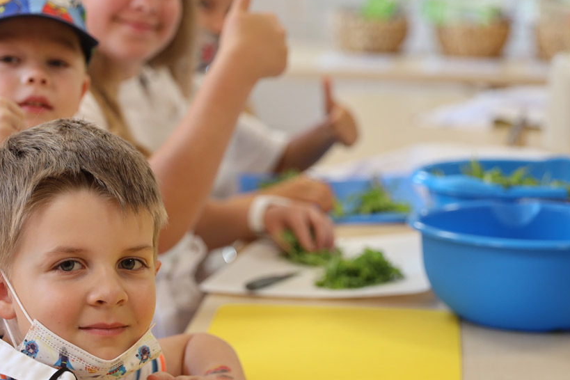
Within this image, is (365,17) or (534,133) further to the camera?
(365,17)

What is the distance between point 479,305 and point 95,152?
57 cm

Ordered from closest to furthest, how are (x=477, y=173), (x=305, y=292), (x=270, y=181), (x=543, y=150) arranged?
(x=305, y=292) < (x=477, y=173) < (x=270, y=181) < (x=543, y=150)

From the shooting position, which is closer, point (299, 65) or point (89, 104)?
point (89, 104)

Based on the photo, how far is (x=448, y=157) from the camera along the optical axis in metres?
2.13

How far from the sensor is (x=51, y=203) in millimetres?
762

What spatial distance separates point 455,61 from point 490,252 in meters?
3.12

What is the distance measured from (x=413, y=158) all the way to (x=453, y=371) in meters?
1.13

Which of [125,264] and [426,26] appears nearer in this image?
[125,264]

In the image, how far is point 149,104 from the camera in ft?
5.95

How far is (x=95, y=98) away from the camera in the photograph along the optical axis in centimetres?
144

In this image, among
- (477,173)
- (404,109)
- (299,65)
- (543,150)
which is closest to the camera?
(477,173)

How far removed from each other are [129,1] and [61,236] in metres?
0.79

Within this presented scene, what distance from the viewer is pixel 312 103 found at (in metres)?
5.05

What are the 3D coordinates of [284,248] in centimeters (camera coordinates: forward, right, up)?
(148, 0, -9)

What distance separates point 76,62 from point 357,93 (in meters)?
2.22

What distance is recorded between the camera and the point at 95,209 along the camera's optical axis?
0.77 metres

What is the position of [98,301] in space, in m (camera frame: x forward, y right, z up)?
(0.75, -0.14, -0.08)

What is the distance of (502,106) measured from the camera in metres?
2.92

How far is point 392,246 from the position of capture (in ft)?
5.05

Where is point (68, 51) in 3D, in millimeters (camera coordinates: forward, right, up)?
(1160, -250, 159)

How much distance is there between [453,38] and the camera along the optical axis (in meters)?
4.12

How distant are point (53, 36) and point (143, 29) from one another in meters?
0.36
